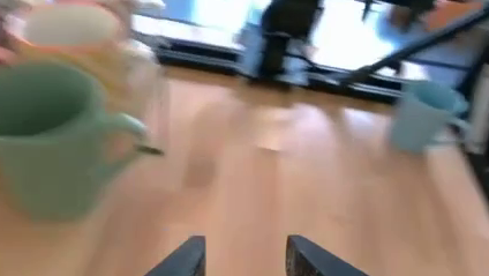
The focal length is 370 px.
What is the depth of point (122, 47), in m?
0.307
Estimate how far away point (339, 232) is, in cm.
51.1
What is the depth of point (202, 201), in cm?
52.2
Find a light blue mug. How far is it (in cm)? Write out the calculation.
Location: (430, 105)
Edges: (424, 150), (439, 84)
Size in pixels = √((439 − 424)² + (150 − 84)²) = 68 px
True size ≈ 11.1 cm
Distance from the camera = focal length × true size ÷ size in pixels = 370 × 11.1 ÷ 68 = 60.4 cm
